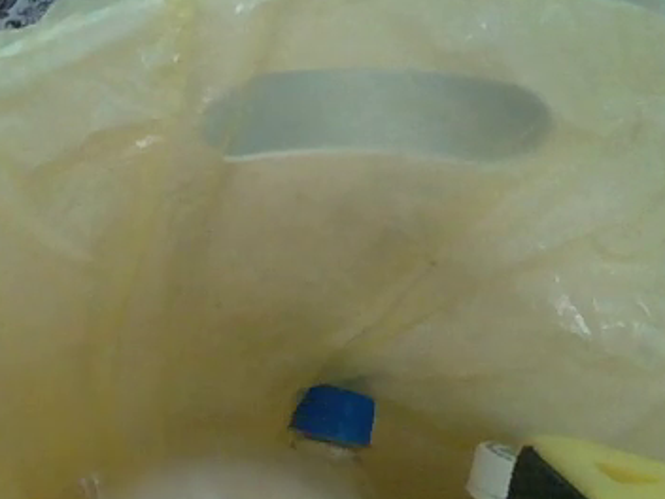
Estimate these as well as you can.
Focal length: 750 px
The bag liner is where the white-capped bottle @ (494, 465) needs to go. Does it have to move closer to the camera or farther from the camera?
Closer
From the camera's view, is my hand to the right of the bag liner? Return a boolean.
True
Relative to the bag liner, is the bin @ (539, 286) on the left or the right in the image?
Right
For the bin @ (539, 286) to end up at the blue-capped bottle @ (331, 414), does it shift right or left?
Left
